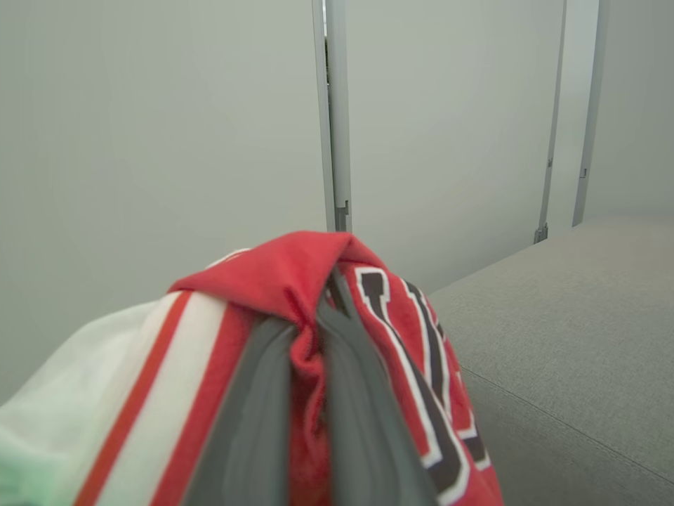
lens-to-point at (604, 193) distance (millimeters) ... 1299
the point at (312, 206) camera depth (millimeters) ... 743
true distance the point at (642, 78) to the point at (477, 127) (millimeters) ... 586
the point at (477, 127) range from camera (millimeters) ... 1045
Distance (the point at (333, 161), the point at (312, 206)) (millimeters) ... 117
